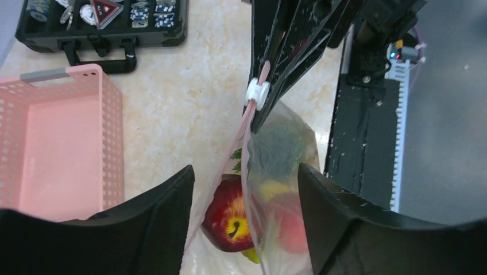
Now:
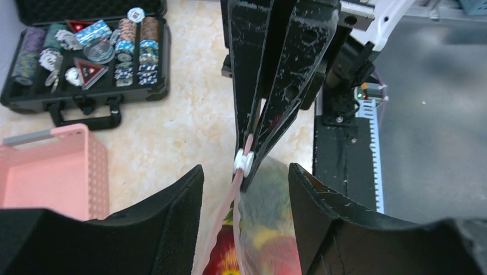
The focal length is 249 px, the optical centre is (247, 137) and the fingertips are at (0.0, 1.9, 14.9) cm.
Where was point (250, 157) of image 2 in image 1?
[265, 88]
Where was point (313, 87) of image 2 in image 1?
[348, 16]
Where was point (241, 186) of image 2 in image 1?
[252, 122]
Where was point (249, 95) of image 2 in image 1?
[270, 13]
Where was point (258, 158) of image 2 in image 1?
[273, 93]
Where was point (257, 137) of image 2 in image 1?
[275, 66]
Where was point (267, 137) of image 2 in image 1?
[286, 67]
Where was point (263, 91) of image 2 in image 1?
[287, 10]
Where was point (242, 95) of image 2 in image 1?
[261, 13]
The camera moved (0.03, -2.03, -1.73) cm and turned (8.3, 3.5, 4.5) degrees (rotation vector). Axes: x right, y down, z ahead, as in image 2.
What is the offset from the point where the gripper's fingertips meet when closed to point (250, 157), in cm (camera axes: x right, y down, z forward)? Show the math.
In image 1: (265, 88)
Lens distortion: small
With the camera's turn undone = (265, 88) rotated by (-8.3, -3.5, -4.5) degrees = (247, 124)
Parallax in y = 124 - 157 = -33 px
Pixels from centre = 124 - 137 = -13 px
Depth = (focal length · move down - pixels from centre · move ahead) / parallax = (249 · (-2.03) - (-13) · (-1.73)) / (-33) = (-505.47 - 22.49) / (-33) = -527.96 / (-33) = 16.0 cm
Right of the camera = (x - centre x) · depth / focal length = (250 - 247) · 16.0 / 249 = 0.2 cm
Down from the camera = (y - centre y) · depth / focal length = (157 - 137) · 16.0 / 249 = 1.3 cm
Offset = (right, down, depth) - fingertips = (0.2, 1.3, 16.0) - (0.0, 1.9, 14.9) = (0.2, -0.6, 1.1) cm
Between the fingers? maybe
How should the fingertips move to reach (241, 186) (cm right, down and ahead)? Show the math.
In image 1: (252, 122)
Lens distortion: small
With the camera's turn undone = (252, 122) rotated by (-8.3, -3.5, -4.5) degrees = (237, 158)
Parallax in y = 158 - 186 = -28 px
Pixels from centre = 158 - 137 = 21 px
Depth = (focal length · move down - pixels from centre · move ahead) / parallax = (249 · (-2.03) - 21 · (-1.73)) / (-28) = (-505.47 - (-36.33)) / (-28) = -469.14 / (-28) = 16.8 cm
Right of the camera = (x - centre x) · depth / focal length = (241 - 247) · 16.8 / 249 = -0.4 cm
Down from the camera = (y - centre y) · depth / focal length = (186 - 137) · 16.8 / 249 = 3.3 cm
Offset = (right, down, depth) - fingertips = (-0.4, 3.3, 16.8) - (0.0, 1.9, 14.9) = (-0.4, 1.4, 1.9) cm
Between the fingers? no
